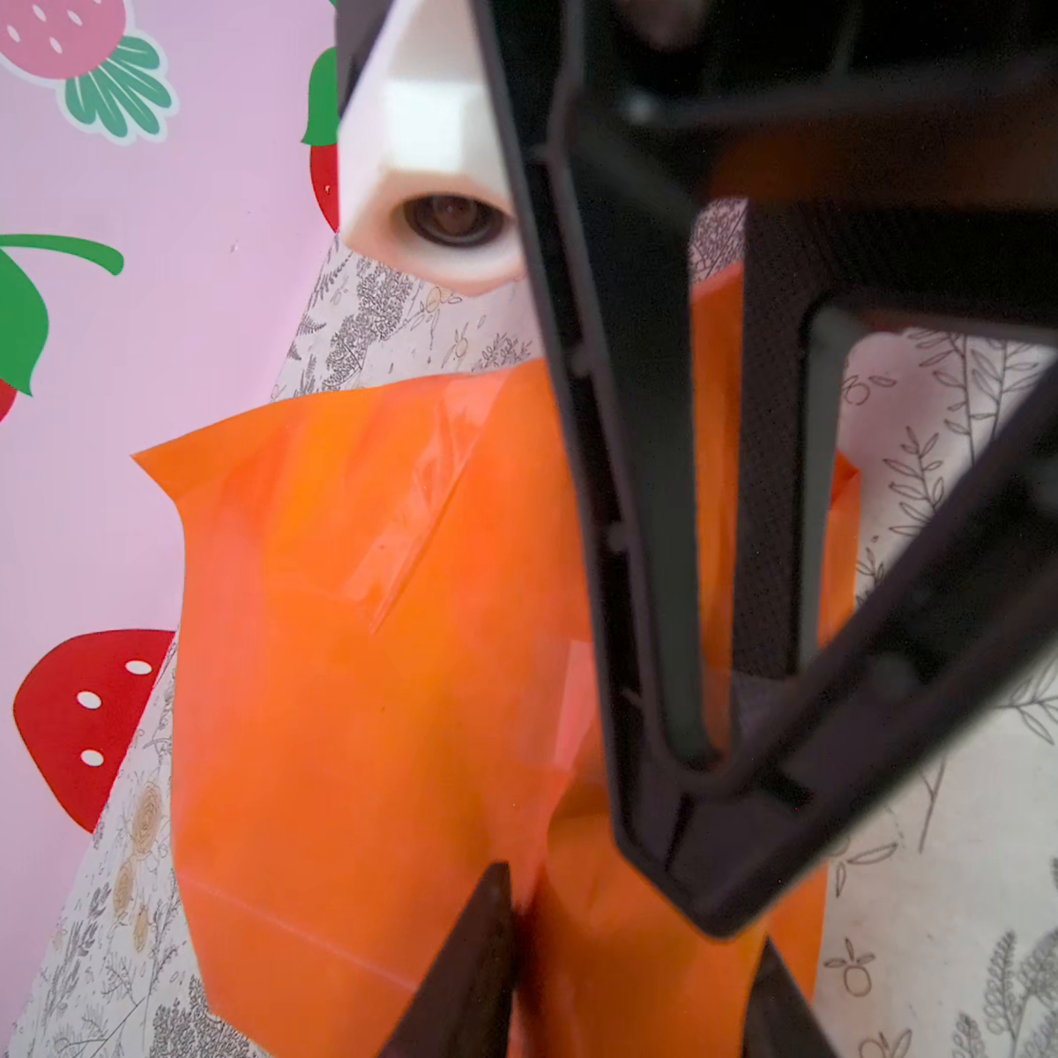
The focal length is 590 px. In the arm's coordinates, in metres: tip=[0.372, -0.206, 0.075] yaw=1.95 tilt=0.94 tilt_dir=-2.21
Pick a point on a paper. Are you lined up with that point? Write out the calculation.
Paper: at (359, 641)
Spot straight below the gripper: (617, 885)
Offset right in the image ≈ -0.053 m
Offset up in the image ≈ 0.039 m
Image right, in the arm's axes = (cos(yaw), sin(yaw)) = (cos(1.95), sin(1.95)) = (-0.370, 0.929)
Image up, in the arm's axes = (-sin(yaw), cos(yaw)) = (-0.929, -0.370)
Move = offset right * image right + offset up * image up = -0.053 * (-0.370, 0.929) + 0.039 * (-0.929, -0.370) = (-0.017, -0.064) m
Target = tip + move = (0.372, -0.206) + (-0.017, -0.064) = (0.355, -0.270) m
Length of the move = sqrt((-0.017)^2 + (-0.064)^2) = 0.066 m
Lined up (within 0.02 m)? 0.066 >= 0.02, so no
